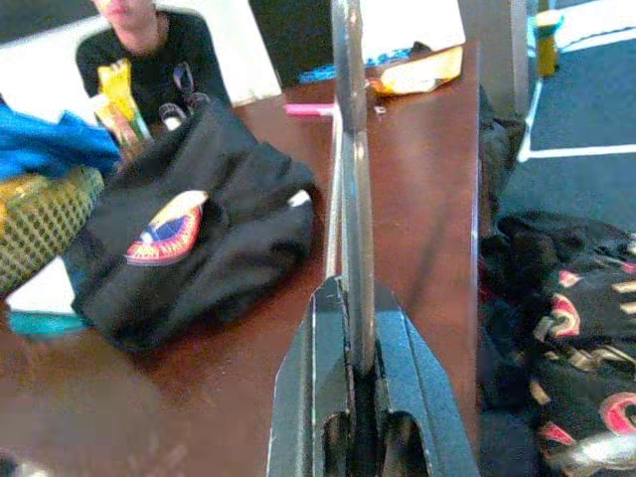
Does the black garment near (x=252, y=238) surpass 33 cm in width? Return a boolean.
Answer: False
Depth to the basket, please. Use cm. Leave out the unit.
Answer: 42.1
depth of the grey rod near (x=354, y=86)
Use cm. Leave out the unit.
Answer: 6.2
